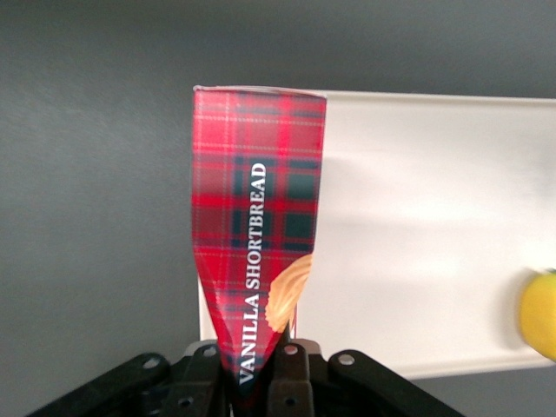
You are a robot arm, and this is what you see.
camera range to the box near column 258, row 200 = 100mm
